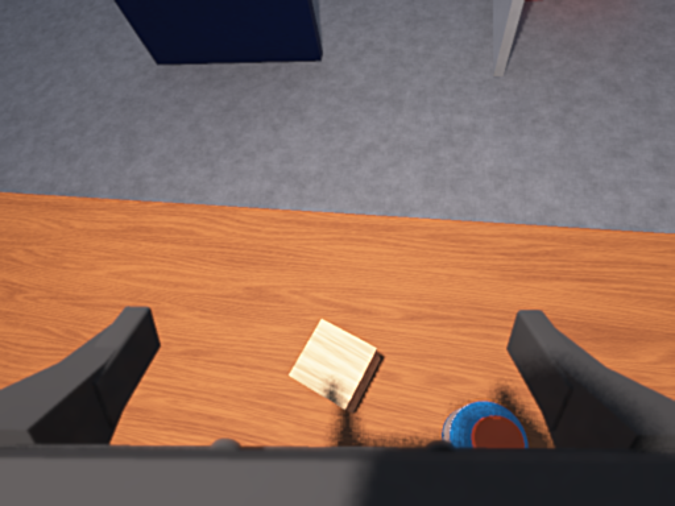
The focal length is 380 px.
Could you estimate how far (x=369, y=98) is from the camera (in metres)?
1.603

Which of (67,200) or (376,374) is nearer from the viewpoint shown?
(376,374)

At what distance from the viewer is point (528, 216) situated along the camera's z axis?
1.262 m

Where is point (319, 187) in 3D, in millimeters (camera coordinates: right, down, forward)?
(-68, -249, 1445)

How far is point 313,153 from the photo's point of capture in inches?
59.93

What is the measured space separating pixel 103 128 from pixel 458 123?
1604 millimetres

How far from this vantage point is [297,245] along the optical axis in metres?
0.451

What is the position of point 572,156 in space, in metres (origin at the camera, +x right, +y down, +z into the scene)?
(0.827, -0.340, 1.333)

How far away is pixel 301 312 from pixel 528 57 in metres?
1.660

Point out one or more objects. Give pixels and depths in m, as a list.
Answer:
- bottle [485,430]: 0.246 m
- block [336,365]: 0.329 m

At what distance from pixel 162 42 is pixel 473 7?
1.460 metres

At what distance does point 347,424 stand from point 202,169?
144.1 cm

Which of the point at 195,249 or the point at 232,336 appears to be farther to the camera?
the point at 195,249

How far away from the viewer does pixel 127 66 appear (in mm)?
1965

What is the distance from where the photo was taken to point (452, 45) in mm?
1659

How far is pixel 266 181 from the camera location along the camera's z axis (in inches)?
59.01

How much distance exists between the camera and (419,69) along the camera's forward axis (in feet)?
5.345

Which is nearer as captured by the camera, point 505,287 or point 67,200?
point 505,287
